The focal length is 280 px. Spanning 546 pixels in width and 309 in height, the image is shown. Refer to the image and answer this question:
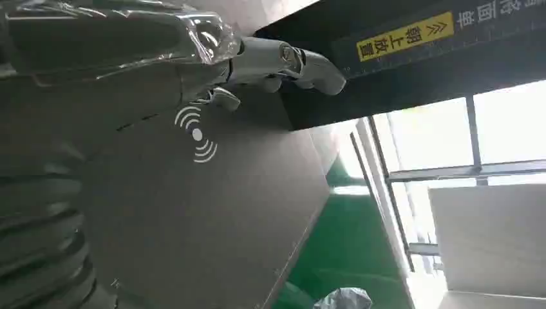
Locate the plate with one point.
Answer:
(193, 226)

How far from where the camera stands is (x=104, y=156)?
0.20 meters

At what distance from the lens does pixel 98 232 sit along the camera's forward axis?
18.6cm

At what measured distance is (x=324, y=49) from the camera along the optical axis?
0.33 meters
